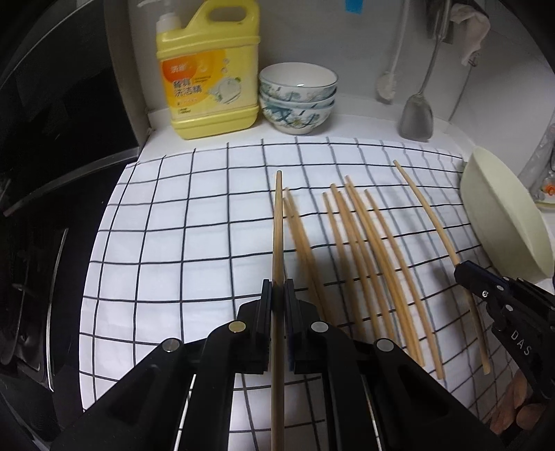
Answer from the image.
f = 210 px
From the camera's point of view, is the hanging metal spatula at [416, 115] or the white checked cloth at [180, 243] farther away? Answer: The hanging metal spatula
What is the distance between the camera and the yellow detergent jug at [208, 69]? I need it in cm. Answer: 20.7 centimetres
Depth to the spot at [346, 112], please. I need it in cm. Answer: 37.6 centimetres
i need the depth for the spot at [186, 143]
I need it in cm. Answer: 29.6 centimetres
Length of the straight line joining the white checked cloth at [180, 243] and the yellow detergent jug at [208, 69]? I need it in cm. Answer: 22.3 centimetres
